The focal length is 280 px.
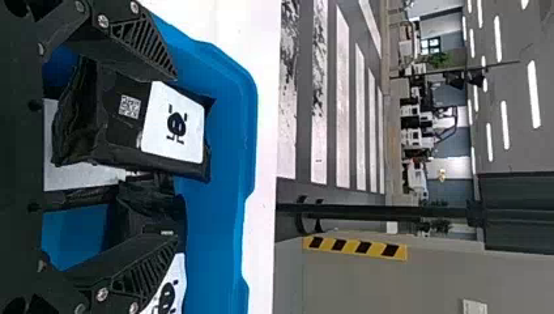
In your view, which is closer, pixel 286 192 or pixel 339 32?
pixel 286 192

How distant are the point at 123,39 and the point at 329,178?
298.3cm

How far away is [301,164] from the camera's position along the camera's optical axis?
2.413 metres

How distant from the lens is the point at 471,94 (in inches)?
229.26

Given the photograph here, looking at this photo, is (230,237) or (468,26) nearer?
(230,237)

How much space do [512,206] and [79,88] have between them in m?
1.552

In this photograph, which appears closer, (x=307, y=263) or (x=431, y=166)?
(x=307, y=263)

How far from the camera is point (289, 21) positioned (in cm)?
230.8

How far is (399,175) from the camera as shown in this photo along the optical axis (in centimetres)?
608.5

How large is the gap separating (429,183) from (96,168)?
266.83 inches

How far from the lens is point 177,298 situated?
25.7 cm

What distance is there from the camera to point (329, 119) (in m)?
3.103

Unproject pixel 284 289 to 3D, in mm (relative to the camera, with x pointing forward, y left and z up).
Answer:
(2058, -23, -975)

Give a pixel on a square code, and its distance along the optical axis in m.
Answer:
[128, 106], 0.190 m

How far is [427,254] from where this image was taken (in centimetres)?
193.7

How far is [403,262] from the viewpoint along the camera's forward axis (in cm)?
200.2

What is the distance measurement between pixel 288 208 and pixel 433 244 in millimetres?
1242

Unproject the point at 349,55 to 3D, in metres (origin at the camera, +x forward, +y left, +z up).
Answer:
(3.902, -0.945, 1.383)

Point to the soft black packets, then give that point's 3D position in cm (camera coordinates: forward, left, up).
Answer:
(107, 134), at (17.5, 10.8, 1.4)
